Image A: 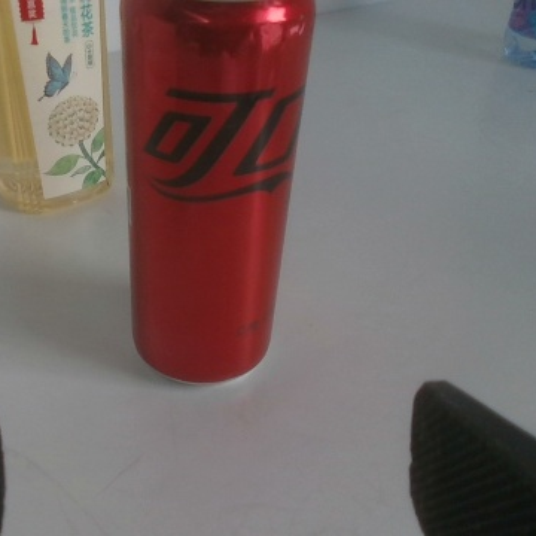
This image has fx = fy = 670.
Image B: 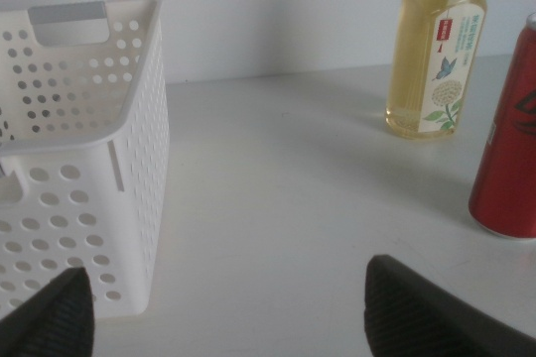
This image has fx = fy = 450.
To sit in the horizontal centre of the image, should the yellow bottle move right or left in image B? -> Left
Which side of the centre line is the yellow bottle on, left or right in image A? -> Left
